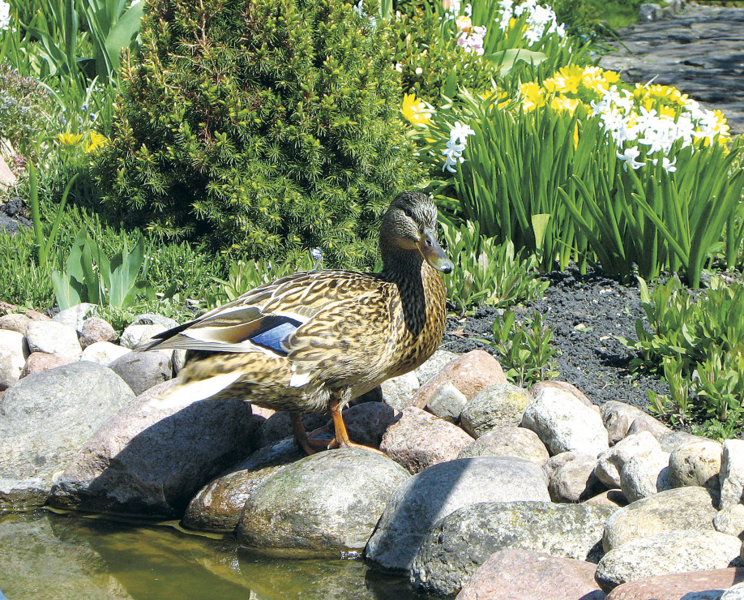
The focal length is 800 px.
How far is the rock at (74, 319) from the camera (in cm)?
441.4
